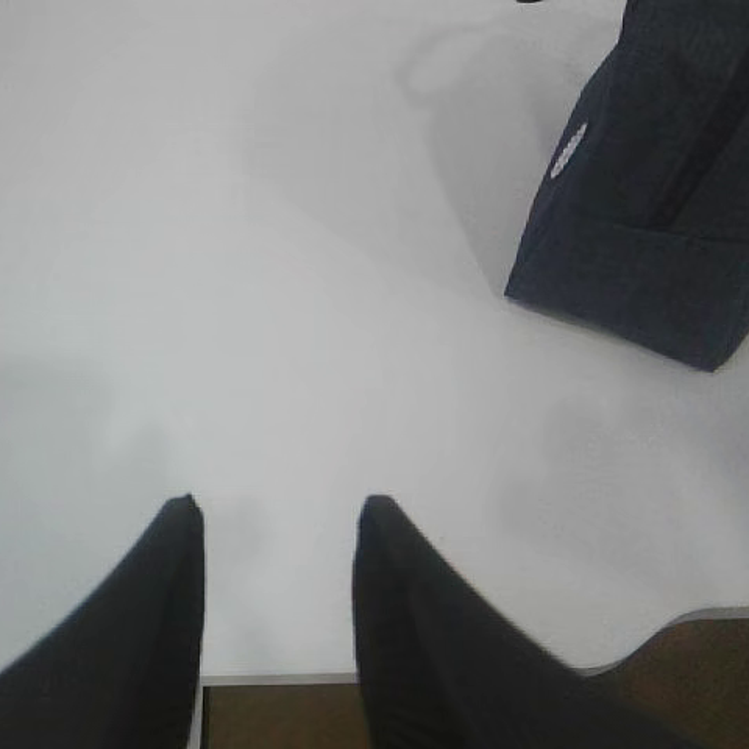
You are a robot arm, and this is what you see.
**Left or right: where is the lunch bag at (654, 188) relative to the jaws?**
right

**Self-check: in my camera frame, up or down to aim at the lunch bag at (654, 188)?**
up

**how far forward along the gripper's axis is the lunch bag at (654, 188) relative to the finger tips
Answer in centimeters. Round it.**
18 centimeters

